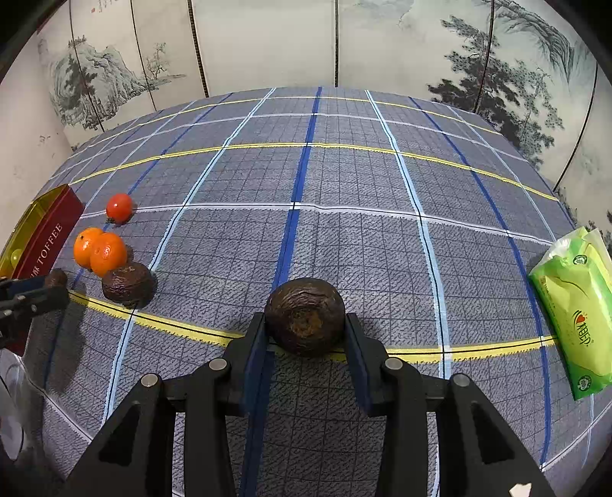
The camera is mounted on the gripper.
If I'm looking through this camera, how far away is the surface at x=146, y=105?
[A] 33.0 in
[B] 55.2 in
A
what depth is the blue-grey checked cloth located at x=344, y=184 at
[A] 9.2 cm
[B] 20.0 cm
B
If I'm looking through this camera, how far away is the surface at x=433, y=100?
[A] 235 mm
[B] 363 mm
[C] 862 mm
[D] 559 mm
D
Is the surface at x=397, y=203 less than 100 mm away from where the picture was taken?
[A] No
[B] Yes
A
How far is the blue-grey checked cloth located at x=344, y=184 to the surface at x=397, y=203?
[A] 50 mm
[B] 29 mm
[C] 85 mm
A
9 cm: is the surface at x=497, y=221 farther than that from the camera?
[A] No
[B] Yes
B
